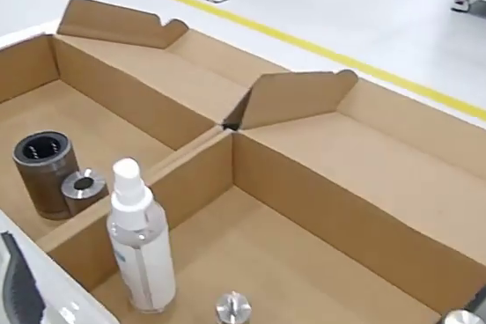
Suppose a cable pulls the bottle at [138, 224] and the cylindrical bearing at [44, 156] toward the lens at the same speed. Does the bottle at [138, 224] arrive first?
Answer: yes
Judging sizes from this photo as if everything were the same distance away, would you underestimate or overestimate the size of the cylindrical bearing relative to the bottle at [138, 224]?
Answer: underestimate
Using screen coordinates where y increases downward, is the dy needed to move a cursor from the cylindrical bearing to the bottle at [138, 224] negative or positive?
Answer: positive
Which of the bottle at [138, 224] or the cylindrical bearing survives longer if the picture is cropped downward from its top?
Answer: the bottle
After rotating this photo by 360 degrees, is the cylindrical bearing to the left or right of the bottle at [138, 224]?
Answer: left
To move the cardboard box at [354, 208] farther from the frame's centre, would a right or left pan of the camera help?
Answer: left
